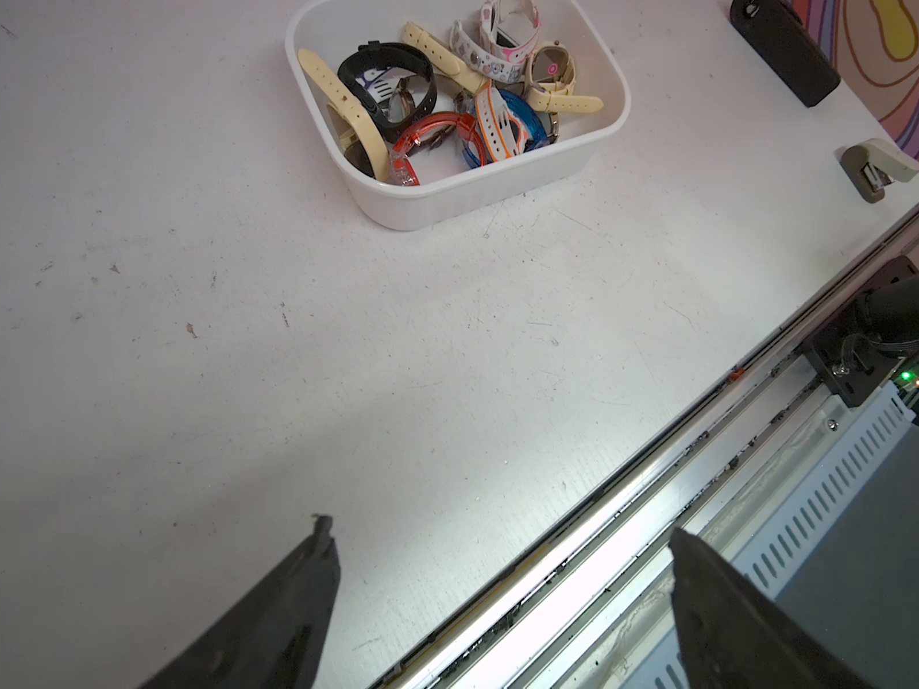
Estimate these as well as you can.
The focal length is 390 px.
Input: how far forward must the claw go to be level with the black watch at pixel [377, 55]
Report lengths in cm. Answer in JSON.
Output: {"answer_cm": 29.9}
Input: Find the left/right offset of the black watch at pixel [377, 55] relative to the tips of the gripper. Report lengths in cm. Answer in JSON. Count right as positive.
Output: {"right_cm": -9.5}
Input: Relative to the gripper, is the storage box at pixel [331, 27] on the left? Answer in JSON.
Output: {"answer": true}
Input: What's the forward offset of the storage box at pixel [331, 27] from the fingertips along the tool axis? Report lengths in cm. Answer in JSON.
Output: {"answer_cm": 27.7}
